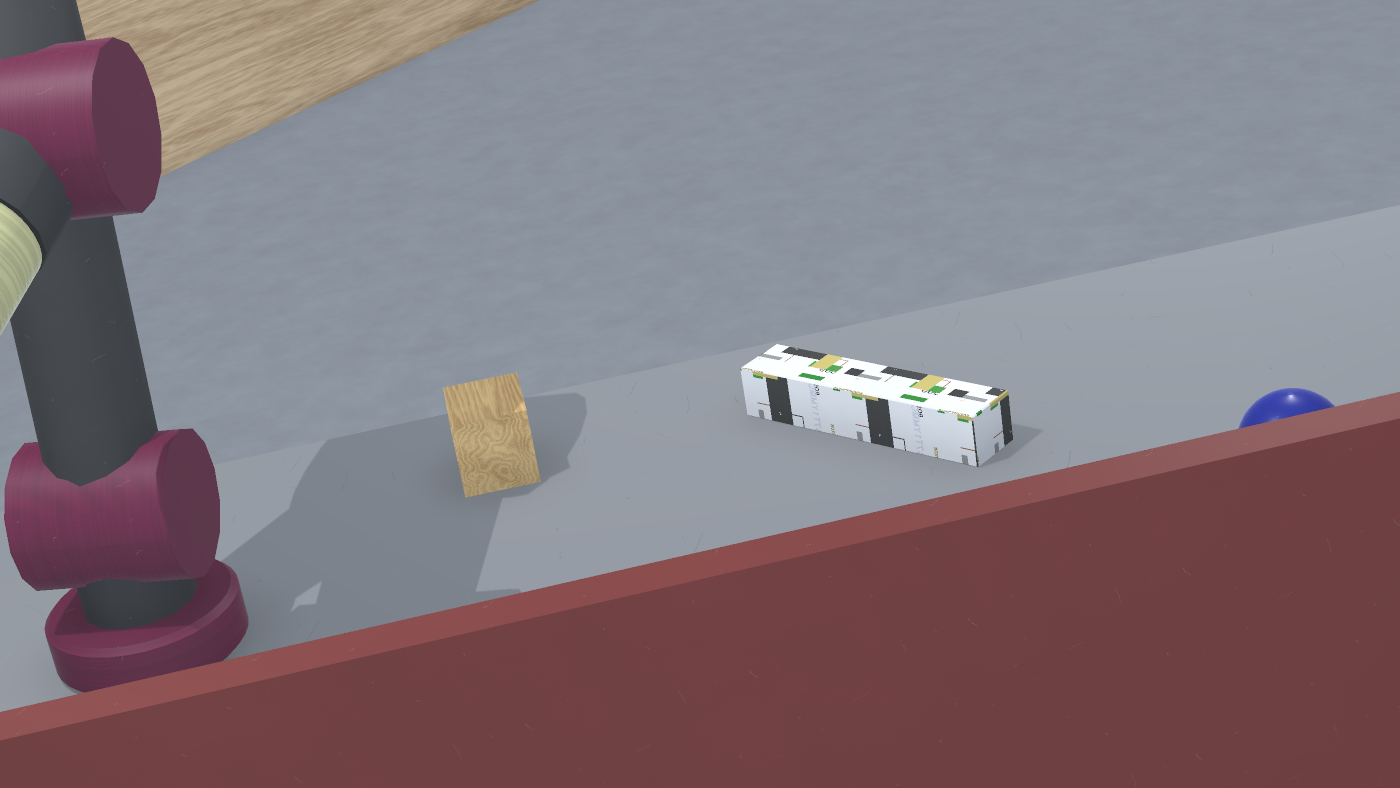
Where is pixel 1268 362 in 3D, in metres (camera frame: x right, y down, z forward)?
(0.386, -0.021, 1.610)

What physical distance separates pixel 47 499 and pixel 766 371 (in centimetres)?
49.3

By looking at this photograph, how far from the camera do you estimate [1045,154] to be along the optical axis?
4.03 meters

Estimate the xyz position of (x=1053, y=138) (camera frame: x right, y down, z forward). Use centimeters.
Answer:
(61.2, -44.2, 409.7)

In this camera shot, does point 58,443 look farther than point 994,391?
No

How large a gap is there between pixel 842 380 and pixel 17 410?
239.4cm

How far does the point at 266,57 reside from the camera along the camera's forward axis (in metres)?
4.80

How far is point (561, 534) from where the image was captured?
1.54m

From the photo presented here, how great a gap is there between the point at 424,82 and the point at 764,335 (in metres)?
1.67

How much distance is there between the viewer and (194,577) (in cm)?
142.6

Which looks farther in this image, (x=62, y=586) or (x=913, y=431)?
(x=913, y=431)

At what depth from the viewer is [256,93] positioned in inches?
188.66

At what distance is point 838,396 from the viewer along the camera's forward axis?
1.59 metres

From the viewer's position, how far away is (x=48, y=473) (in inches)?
55.44

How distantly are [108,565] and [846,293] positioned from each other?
230.4 centimetres

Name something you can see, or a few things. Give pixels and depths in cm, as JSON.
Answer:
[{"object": "block", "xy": [491, 434], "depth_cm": 159.0}]

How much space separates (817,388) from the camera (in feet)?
5.25

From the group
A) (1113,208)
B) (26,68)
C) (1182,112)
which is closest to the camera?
(26,68)
